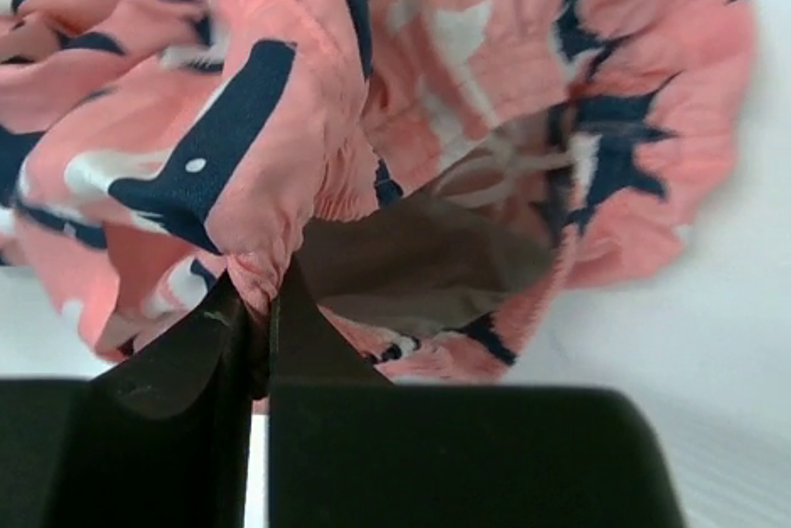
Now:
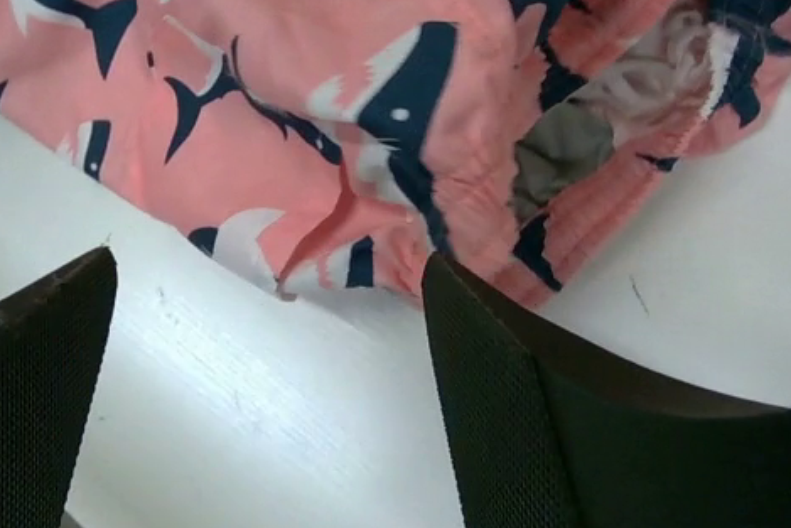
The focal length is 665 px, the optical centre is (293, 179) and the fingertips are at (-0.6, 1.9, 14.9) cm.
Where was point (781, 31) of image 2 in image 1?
[653, 123]
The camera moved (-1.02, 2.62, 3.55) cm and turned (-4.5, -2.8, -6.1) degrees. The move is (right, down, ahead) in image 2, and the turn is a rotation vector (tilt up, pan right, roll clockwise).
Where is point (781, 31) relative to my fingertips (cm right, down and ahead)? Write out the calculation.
Match in image 1: (653, 123)
Lens distortion: small
With the camera's turn undone = (653, 123) rotated by (4.5, 2.8, 6.1) degrees = (706, 110)
Parallax in y = 110 - 31 = 79 px
Pixels from centre = 110 - 179 = -69 px
Depth = (focal length * move down - pixels from centre * move ahead) / parallax = (665 * 2.62 - (-69) * 3.55) / 79 = (1742.3 - (-244.95)) / 79 = 1987.25 / 79 = 25.2 cm
Right of the camera: about 18.8 cm
Down from the camera: about -5.7 cm
Offset = (right, down, depth) - fingertips = (18.8, -5.7, 25.2) - (-0.6, 1.9, 14.9) = (19.4, -7.6, 10.3) cm
Between the fingers? no
